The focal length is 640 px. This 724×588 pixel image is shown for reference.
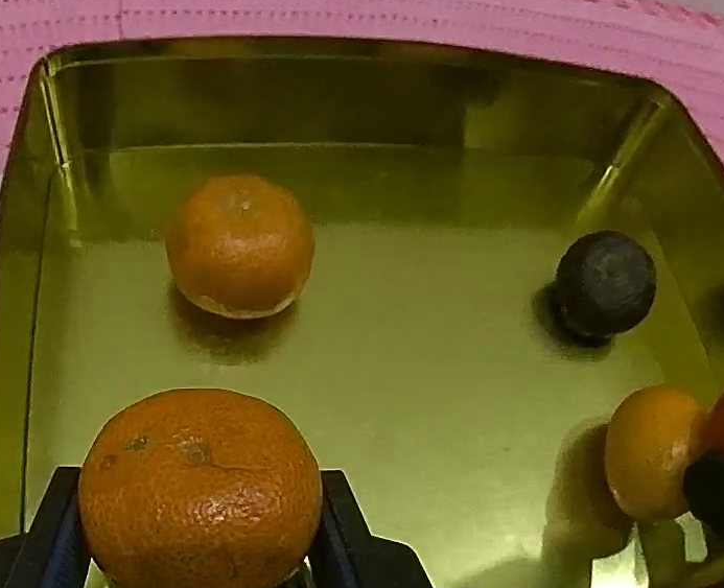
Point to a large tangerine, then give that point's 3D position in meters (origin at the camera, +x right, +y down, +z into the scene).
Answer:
(200, 496), at (-0.024, 0.031, 0.092)

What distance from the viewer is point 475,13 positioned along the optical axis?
31.5cm

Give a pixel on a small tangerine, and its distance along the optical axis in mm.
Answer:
(241,247), 167 mm

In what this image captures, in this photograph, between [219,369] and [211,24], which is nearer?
[219,369]

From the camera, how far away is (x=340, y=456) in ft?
0.565

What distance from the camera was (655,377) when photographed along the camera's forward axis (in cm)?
21.5

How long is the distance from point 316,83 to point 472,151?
74 millimetres

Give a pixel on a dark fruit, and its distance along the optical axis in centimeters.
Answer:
[604, 280], 20.3 centimeters

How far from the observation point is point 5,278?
0.431ft

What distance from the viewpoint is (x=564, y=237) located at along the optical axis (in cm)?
24.0

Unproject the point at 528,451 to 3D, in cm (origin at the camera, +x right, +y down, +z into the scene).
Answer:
(5.2, 4.6, 18.7)

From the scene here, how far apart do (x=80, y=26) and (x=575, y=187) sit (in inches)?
8.78

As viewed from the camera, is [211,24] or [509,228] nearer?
[509,228]

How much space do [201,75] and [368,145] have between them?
0.235 feet

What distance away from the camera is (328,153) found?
233 mm

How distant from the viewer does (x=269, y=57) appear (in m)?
0.193

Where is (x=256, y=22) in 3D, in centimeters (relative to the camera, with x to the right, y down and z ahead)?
(-4.3, -12.4, 27.3)

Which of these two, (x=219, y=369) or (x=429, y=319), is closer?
(x=219, y=369)

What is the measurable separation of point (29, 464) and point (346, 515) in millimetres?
95

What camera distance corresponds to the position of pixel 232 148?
0.728 feet
